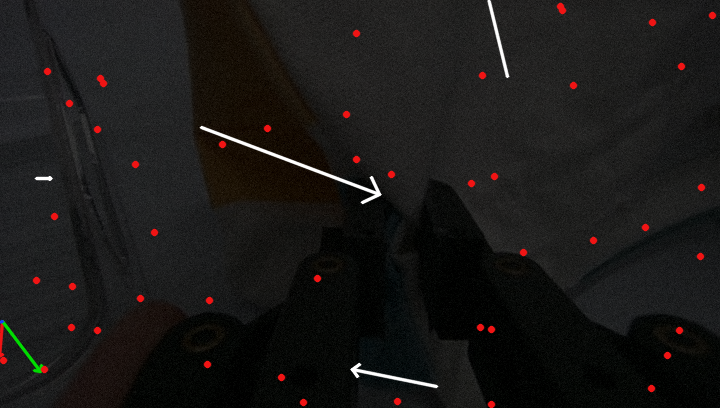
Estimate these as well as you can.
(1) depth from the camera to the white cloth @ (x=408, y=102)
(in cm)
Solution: Approx. 9.5cm
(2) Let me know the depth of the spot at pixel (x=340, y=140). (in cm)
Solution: Approx. 9.1cm
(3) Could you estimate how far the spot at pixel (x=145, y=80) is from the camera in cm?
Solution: Approx. 21.4cm
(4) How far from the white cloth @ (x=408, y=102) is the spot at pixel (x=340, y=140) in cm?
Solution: Approx. 2.0cm
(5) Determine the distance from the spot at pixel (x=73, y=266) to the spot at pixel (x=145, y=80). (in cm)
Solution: Approx. 12.1cm
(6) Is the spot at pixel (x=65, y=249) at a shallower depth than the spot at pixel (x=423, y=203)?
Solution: No
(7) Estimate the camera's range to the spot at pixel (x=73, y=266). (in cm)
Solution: Approx. 14.2cm
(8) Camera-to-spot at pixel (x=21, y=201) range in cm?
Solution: Approx. 15.5cm
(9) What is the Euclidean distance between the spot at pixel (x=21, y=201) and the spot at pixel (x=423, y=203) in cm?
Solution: Approx. 17.1cm
